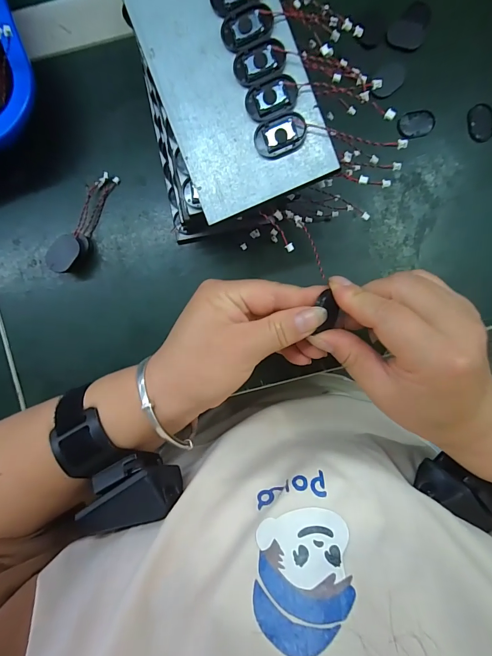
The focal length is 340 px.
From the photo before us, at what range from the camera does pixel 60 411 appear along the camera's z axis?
21.6 cm

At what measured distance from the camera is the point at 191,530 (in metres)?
0.189

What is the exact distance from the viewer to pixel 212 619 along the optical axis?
15.5 cm

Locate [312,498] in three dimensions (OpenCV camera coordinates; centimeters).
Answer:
(4.1, 10.5, 21.0)

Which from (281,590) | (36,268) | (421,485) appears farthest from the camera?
(36,268)

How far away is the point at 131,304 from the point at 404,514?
0.239m

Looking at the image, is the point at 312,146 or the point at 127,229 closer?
the point at 312,146

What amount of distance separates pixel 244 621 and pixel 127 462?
108 mm

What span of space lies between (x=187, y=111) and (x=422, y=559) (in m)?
0.277

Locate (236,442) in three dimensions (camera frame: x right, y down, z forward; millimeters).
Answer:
(-7, 84, 250)

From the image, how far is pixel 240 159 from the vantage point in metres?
0.193

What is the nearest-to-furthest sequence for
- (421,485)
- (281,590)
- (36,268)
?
(281,590) < (421,485) < (36,268)

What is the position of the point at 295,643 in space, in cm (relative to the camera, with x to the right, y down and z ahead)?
(2.4, 15.4, 16.5)

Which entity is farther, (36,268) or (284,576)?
(36,268)

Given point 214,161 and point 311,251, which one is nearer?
point 214,161

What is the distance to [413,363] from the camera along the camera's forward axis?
0.176 metres

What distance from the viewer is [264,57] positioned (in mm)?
183

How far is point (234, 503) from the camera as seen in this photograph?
21.1 cm

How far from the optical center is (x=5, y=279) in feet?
0.894

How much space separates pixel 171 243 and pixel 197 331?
10.8 cm

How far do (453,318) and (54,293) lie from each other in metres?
0.282

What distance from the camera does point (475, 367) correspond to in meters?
0.165

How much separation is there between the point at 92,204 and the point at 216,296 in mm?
147
